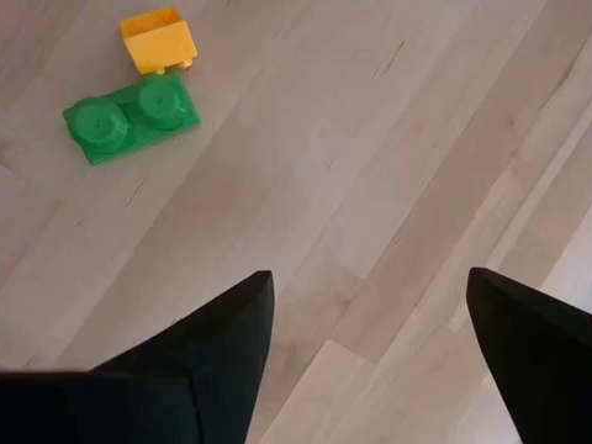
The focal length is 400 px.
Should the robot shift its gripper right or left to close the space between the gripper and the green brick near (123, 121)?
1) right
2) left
2
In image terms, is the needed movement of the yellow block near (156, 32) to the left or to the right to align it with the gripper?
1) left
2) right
2
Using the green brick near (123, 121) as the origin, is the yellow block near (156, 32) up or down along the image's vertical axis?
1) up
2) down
1
